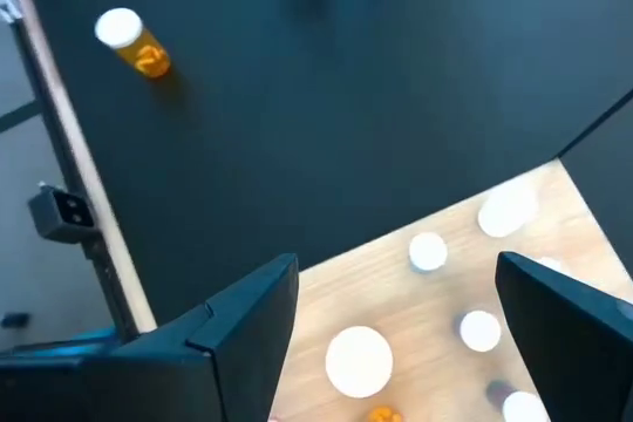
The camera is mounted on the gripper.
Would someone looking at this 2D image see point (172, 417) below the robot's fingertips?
yes

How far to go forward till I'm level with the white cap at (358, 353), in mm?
114mm

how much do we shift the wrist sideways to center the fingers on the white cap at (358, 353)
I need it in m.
left 0.020m

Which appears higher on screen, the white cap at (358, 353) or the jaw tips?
the jaw tips

